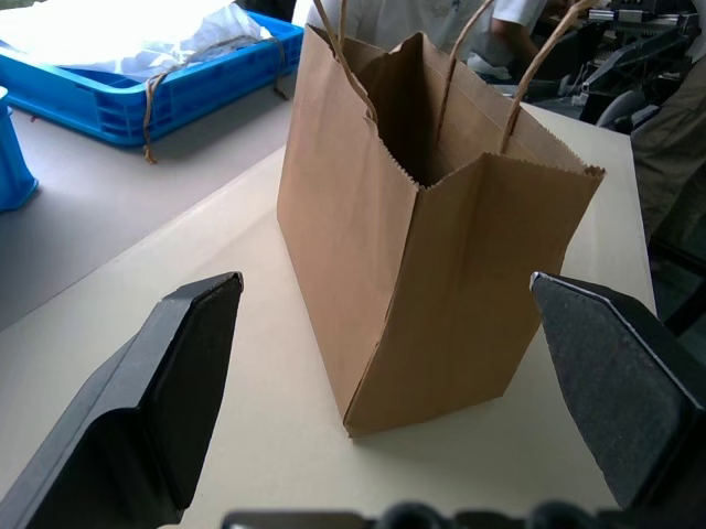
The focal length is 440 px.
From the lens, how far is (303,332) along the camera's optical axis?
0.877 feet

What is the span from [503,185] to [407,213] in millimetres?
37

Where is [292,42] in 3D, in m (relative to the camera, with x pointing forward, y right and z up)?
(0.598, -0.084, 0.309)

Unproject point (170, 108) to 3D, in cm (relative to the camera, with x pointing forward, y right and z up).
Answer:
(42.0, -17.9, 15.3)

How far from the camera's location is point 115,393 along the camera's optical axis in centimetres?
6.0

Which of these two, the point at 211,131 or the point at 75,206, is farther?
the point at 211,131

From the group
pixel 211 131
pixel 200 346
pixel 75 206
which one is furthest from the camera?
pixel 211 131

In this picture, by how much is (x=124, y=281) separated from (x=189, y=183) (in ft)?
0.402

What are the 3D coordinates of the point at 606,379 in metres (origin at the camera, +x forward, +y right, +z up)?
(0.074, 0.044, -0.020)

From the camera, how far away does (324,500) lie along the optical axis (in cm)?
19.7

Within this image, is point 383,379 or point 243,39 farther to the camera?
point 243,39

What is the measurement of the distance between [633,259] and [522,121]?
0.891 ft

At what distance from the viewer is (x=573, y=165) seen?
0.574 feet

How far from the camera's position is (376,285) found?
7.11 inches

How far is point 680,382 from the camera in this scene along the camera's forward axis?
6.0 cm

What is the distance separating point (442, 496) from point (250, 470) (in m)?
0.093

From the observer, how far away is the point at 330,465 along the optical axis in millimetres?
210

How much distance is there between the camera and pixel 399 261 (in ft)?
0.530

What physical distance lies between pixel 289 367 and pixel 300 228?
9.4cm

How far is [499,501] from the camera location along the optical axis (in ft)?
0.683

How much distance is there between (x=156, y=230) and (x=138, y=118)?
135 millimetres

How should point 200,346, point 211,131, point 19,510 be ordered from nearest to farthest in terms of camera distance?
1. point 19,510
2. point 200,346
3. point 211,131

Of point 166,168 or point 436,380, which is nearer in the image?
point 436,380
